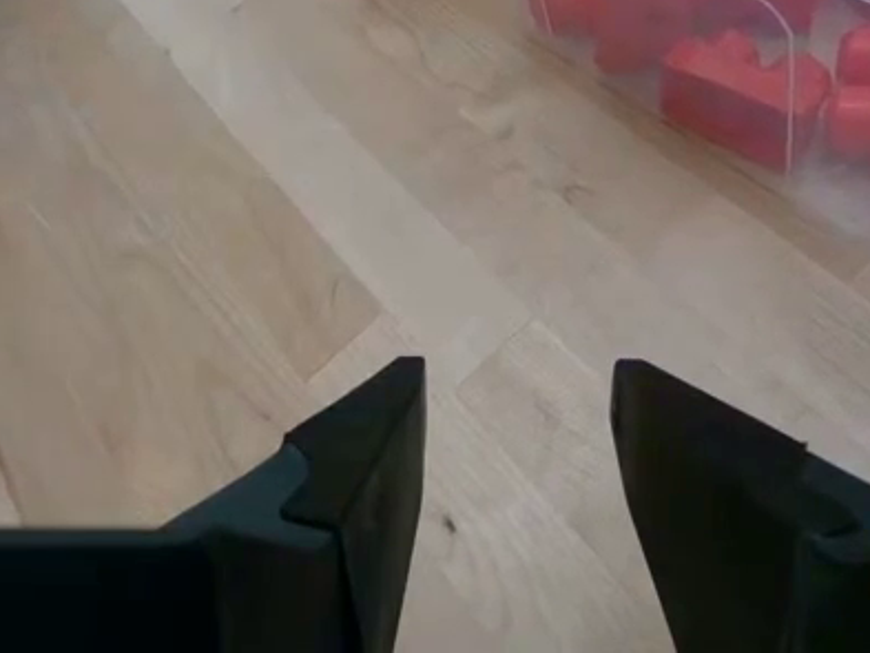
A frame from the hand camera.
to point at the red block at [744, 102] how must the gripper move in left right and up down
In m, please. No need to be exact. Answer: right: 0.10 m / up: 0.01 m
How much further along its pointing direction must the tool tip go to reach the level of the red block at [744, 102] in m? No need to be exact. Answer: 0.19 m
